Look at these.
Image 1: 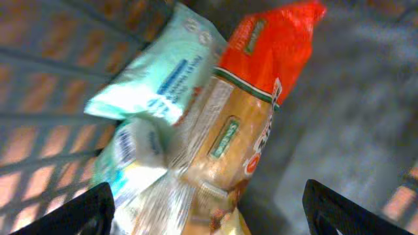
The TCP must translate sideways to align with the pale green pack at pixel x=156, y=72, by 44 mm to the left.
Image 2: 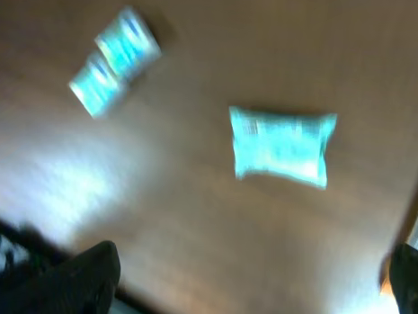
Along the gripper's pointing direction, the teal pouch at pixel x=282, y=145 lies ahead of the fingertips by 264 mm.
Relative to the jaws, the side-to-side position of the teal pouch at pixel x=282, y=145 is 35 mm to the right.
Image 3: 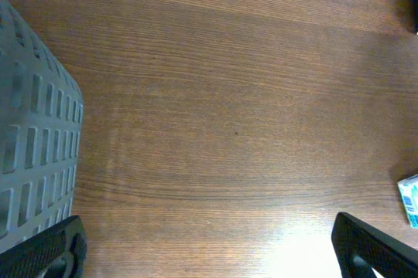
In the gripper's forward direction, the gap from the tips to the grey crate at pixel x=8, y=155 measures 50 mm.
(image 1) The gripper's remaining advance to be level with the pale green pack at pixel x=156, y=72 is 108 mm.
